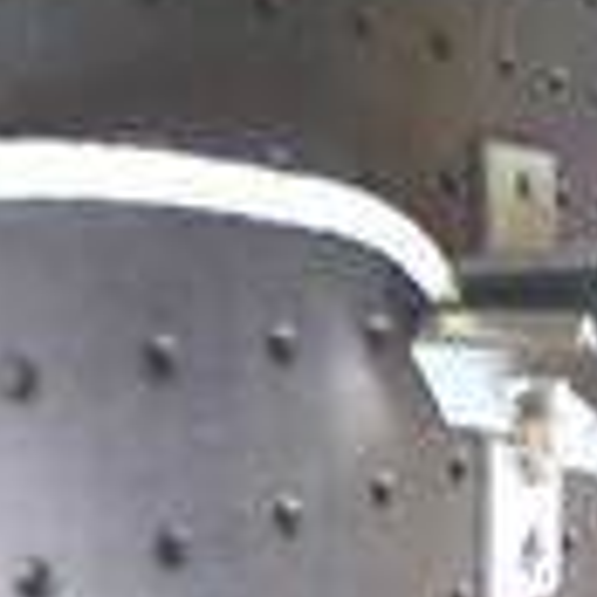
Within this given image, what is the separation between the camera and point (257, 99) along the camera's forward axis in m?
0.133

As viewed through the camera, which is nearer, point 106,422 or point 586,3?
point 106,422

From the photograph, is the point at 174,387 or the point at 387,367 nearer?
the point at 174,387

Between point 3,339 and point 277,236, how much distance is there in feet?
0.173

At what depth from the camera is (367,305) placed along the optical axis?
148 millimetres

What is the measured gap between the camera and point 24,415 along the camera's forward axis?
0.346 feet

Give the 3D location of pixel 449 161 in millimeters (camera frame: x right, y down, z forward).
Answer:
(35, -24, 165)

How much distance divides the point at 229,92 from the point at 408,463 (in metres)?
0.070

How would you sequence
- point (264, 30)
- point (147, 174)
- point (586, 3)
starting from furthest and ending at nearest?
point (586, 3) > point (264, 30) > point (147, 174)

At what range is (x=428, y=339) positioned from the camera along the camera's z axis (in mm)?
136

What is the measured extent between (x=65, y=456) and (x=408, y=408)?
2.97 inches

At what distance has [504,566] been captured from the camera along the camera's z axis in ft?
0.562

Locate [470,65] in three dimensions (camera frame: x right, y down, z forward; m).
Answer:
(0.041, -0.043, 0.171)

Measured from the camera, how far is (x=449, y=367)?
135mm

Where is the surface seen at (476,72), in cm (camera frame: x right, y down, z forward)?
(4.3, -4.2, 17.2)

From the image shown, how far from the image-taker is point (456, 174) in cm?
16.6

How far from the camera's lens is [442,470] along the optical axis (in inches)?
6.38

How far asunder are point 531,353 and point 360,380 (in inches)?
1.58

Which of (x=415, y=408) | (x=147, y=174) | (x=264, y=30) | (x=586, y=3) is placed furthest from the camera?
(x=586, y=3)

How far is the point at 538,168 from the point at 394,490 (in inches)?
2.98

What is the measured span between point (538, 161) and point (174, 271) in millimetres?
105

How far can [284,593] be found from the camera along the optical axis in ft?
0.441

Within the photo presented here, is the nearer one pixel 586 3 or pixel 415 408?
pixel 415 408
